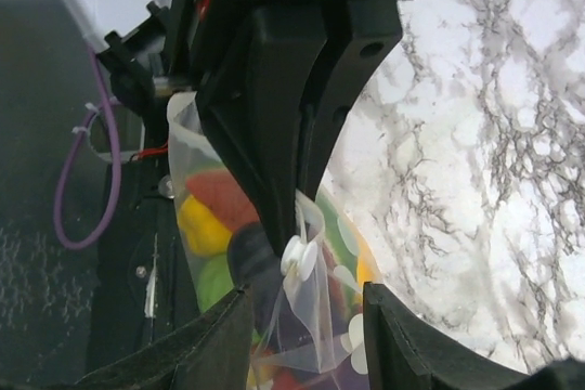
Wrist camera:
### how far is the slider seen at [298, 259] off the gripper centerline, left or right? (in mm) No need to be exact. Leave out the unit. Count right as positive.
-5

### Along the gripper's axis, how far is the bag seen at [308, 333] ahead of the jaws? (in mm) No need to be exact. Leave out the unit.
18

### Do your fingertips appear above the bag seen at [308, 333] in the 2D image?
yes

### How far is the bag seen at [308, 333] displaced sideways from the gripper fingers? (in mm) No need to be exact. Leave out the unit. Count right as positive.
-3

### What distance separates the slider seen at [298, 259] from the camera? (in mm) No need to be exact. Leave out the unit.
169

